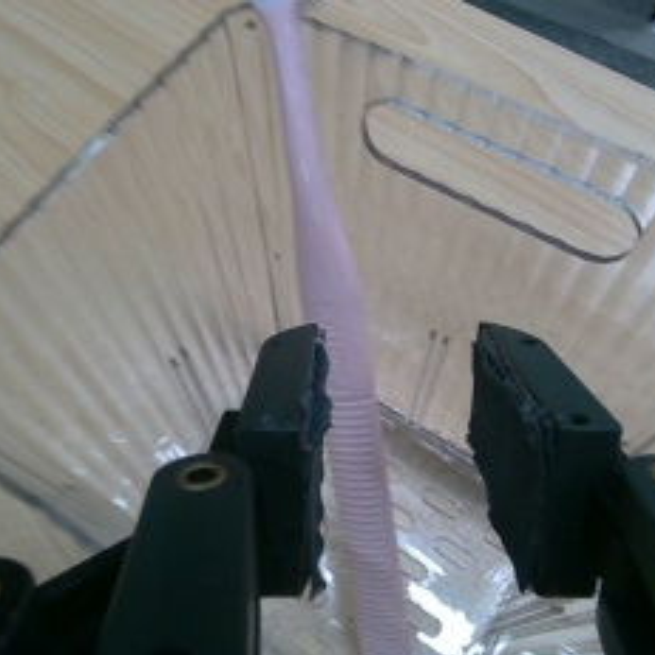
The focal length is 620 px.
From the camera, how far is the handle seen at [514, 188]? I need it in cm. 25 centimeters.
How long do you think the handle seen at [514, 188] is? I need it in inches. 5 inches.
